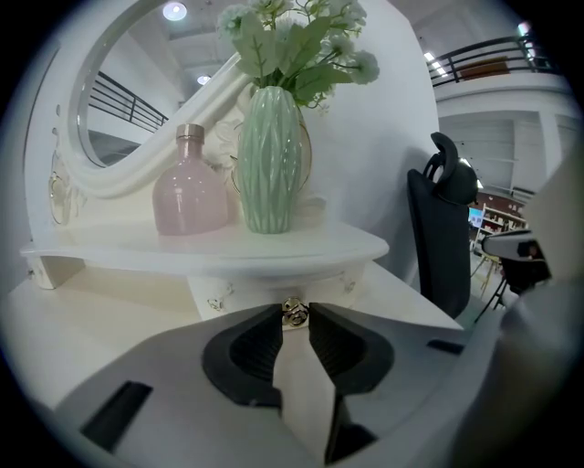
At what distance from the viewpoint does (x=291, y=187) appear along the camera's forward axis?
0.372 ft

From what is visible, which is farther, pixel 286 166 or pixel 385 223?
pixel 385 223

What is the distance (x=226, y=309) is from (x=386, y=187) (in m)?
0.41

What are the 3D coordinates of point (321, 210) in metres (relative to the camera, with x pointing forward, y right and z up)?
(0.234, 0.049, 0.040)

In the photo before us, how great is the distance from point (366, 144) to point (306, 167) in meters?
0.19

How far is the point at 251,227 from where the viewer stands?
123 mm

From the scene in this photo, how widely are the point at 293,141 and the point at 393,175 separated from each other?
351 mm

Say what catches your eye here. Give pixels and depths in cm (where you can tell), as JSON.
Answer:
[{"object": "raised cream shelf", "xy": [182, 246], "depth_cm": 8.5}, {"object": "ribbed pale green vase", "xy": [267, 164], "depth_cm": 9.8}, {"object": "small gold drawer knob", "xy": [295, 313]}]

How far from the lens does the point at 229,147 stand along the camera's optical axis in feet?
0.52

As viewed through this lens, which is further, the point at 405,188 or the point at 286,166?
the point at 405,188

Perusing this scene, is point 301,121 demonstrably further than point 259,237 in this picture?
Yes

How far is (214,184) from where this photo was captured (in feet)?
0.38

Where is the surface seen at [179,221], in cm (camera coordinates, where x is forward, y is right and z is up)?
(10.2, -10.3, 1.1)

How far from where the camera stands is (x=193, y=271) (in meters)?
0.07

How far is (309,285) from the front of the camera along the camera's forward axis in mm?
120

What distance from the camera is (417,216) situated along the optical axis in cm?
20.5

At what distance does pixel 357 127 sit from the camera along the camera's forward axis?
0.800ft

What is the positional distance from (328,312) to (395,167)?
0.41 metres
